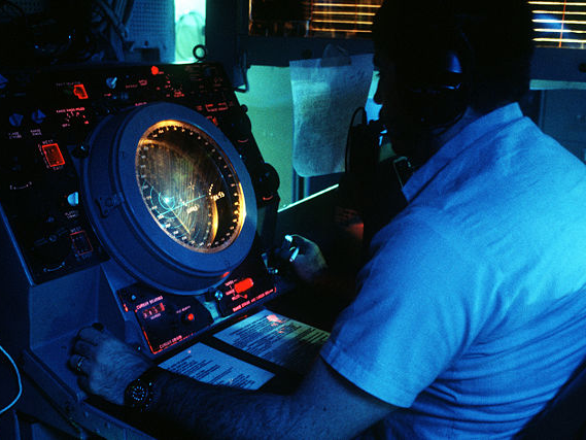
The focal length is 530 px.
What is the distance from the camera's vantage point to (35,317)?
0.94 m

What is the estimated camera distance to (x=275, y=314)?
124 centimetres

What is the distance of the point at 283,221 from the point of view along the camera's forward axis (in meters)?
1.69

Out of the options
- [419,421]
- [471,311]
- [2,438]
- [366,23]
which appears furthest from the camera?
[366,23]

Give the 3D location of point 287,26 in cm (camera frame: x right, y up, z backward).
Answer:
(-2, 58, -160)

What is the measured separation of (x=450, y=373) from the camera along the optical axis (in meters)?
0.84

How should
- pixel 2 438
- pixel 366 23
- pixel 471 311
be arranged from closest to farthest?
pixel 471 311 → pixel 2 438 → pixel 366 23

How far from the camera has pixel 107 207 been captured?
40.5 inches

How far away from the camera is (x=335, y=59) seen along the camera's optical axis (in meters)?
1.51

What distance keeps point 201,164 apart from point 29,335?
531 mm

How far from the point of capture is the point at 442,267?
72cm

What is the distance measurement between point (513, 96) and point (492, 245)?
13.1 inches

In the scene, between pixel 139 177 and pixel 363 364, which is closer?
pixel 363 364

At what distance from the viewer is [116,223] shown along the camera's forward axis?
3.41 ft

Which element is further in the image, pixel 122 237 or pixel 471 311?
pixel 122 237

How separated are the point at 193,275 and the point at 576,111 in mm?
1391

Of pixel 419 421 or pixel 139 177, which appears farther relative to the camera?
pixel 139 177

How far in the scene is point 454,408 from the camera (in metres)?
0.86

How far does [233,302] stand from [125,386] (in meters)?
0.37

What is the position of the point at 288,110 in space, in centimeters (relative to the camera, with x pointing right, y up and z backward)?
(-1, 38, -186)

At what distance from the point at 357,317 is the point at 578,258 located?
1.15ft

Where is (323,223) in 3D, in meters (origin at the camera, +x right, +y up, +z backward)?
(0.11, -0.01, -1.87)

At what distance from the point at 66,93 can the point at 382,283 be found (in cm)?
77
